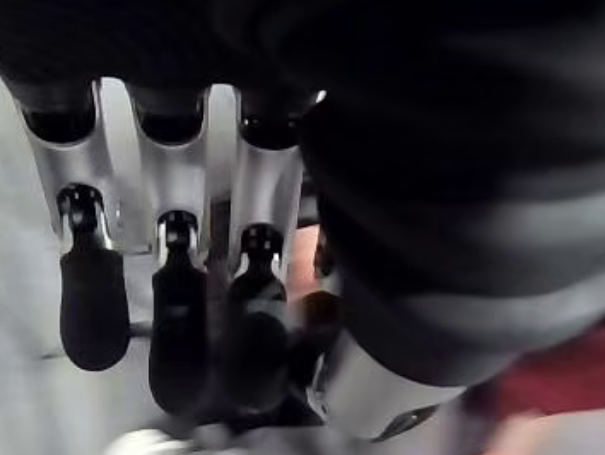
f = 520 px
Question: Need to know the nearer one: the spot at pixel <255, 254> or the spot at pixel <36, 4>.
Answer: spot at pixel <36, 4>

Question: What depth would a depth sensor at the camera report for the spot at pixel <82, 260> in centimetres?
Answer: 12.5

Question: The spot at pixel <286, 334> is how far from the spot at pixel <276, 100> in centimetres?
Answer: 5.5

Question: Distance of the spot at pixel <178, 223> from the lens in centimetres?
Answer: 14.5

